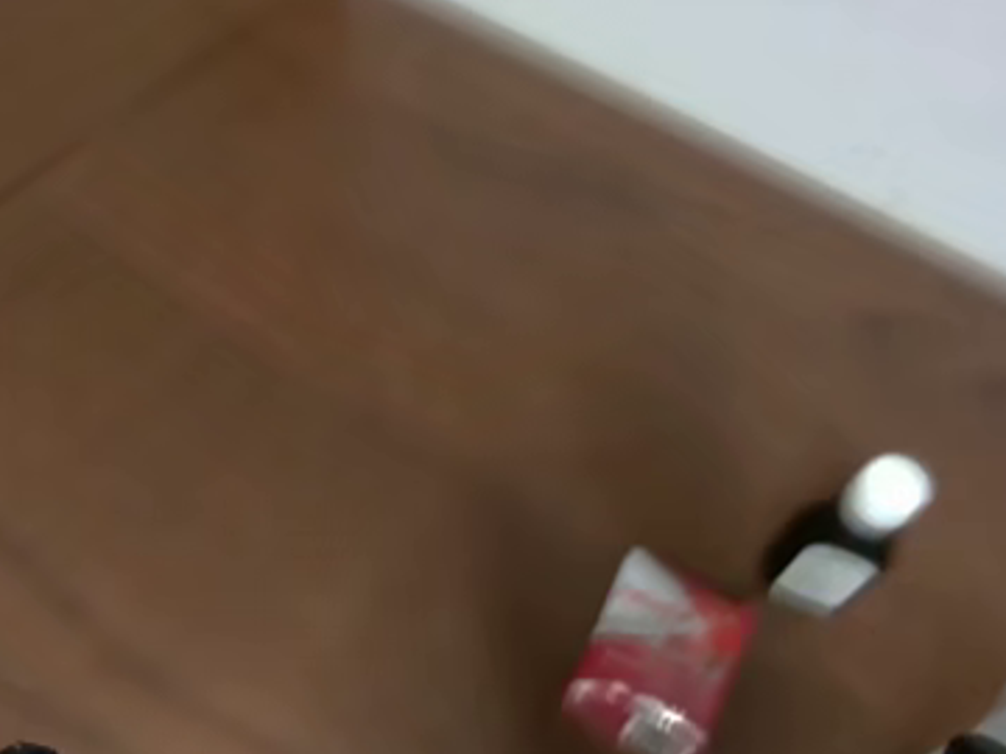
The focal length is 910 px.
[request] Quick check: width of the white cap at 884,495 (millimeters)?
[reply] Probably around 42mm.
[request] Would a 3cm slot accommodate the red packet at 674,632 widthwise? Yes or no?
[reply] no
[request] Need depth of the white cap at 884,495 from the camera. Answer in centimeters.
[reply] The depth is 40.6cm.
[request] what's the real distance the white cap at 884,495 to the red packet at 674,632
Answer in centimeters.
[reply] My estimate is 11.6cm.
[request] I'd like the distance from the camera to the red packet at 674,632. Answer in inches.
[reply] I'd estimate 17.5in.
